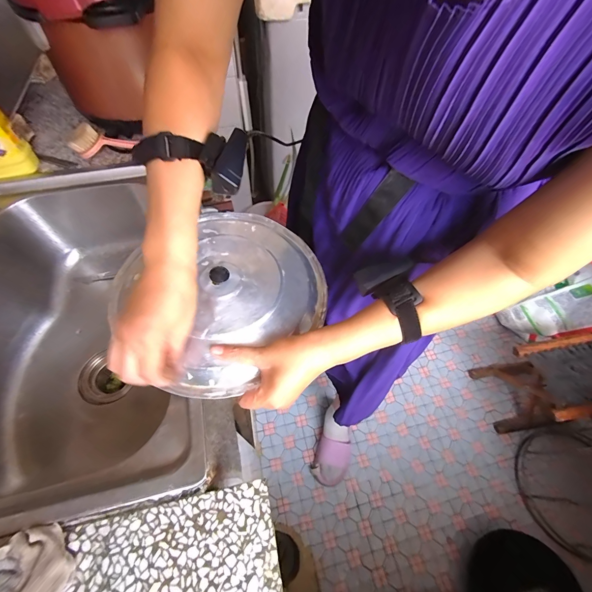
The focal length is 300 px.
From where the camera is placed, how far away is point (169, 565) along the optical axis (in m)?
0.287

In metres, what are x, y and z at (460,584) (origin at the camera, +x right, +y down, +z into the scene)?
(0.479, 0.841, 0.867)

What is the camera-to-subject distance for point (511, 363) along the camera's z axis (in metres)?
1.196

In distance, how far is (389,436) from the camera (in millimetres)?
1087

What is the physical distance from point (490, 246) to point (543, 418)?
3.658 feet

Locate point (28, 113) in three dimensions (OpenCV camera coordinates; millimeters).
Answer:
(-645, -439, 716)

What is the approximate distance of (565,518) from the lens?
0.904m

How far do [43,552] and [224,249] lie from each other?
0.379 m

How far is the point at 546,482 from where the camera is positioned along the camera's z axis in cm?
100.8

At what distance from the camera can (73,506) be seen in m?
0.298

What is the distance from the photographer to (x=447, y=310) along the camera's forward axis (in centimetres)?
30.8

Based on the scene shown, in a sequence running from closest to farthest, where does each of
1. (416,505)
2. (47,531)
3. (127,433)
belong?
(47,531), (127,433), (416,505)

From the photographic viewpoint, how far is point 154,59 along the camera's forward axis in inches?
11.43

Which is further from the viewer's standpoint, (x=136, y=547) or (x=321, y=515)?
(x=321, y=515)

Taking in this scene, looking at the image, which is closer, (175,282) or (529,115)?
(529,115)

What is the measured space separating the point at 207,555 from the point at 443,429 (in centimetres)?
103.7

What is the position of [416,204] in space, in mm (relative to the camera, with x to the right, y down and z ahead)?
(144, -109, 357)

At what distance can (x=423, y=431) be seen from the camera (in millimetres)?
1087

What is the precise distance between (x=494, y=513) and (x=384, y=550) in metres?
0.382

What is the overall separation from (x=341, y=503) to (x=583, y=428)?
0.808m

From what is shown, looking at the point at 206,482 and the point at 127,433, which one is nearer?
the point at 206,482

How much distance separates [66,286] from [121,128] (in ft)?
1.162

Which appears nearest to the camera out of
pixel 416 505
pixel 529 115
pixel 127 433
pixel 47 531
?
pixel 529 115
